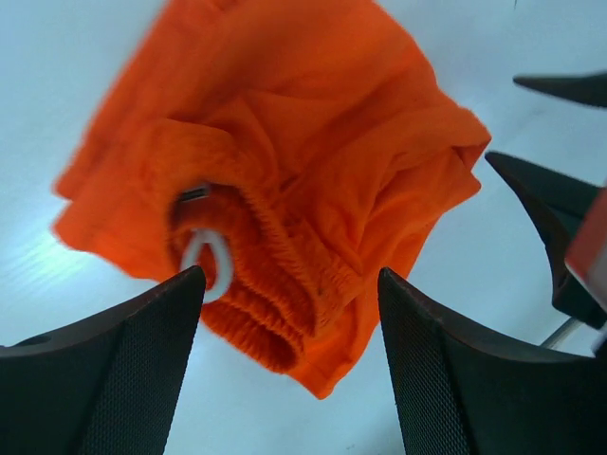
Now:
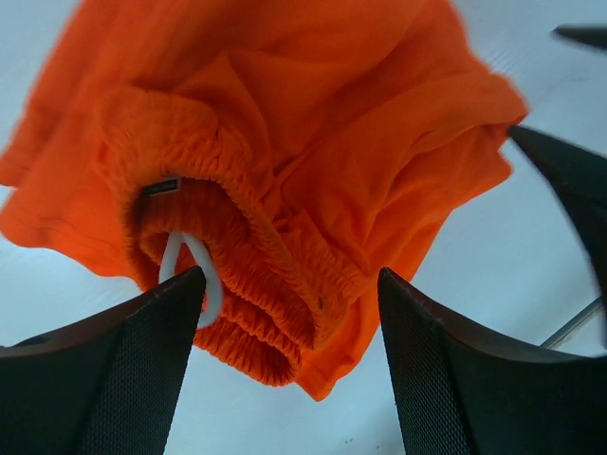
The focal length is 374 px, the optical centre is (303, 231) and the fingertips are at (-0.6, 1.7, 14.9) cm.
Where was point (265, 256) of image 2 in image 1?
[274, 252]
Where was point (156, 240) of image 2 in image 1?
[188, 236]
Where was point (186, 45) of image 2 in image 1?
[213, 88]
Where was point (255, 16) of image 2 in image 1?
[268, 66]
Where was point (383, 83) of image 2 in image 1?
[368, 116]
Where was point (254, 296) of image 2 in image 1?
[264, 289]
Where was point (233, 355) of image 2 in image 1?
[246, 343]
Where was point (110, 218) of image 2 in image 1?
[145, 226]
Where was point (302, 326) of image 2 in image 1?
[304, 317]
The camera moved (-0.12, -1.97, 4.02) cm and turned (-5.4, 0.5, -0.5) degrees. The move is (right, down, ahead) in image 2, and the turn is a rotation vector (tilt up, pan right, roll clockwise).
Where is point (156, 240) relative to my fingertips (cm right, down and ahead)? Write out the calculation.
In image 1: (188, 236)
Lens distortion: small
Without the rotation = (188, 236) rotated by (5.4, -0.5, 0.5) degrees = (184, 200)
Disparity in y = 200 - 240 = -40 px
Pixels from centre = 200 - 231 = -31 px
Depth = (focal length × move down - pixels from centre × move ahead) / disparity = (374 × (-1.97) - (-31) × 4.02) / (-40) = (-736.78 - (-124.62)) / (-40) = -612.16 / (-40) = 15.3 cm
Right of the camera = (x - centre x) × depth / focal length = (156 - 303) × 15.3 / 374 = -6.0 cm
Down from the camera = (y - centre y) × depth / focal length = (240 - 231) × 15.3 / 374 = 0.4 cm
Offset = (right, down, depth) - fingertips = (-6.0, 0.4, 15.3) - (-0.6, 1.7, 14.9) = (-5.4, -1.3, 0.4) cm
Would closing now pinch that exact spot? no
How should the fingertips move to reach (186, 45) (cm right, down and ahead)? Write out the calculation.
In image 1: (213, 88)
Lens distortion: small
Without the rotation = (213, 88) rotated by (5.4, -0.5, 0.5) degrees = (207, 45)
Disparity in x = 207 - 186 = 21 px
Pixels from centre = 207 - 303 = -96 px
Depth = (focal length × move right - pixels from centre × move ahead) / disparity = (374 × (-0.12) - (-96) × 4.02) / 21 = (-44.88 - (-385.92)) / 21 = 341.04 / 21 = 16.2 cm
Right of the camera = (x - centre x) × depth / focal length = (186 - 303) × 16.2 / 374 = -5.1 cm
Down from the camera = (y - centre y) × depth / focal length = (45 - 231) × 16.2 / 374 = -8.1 cm
Offset = (right, down, depth) - fingertips = (-5.1, -8.1, 16.2) - (-0.6, 1.7, 14.9) = (-4.5, -9.8, 1.3) cm
Would closing now pinch that exact spot? no
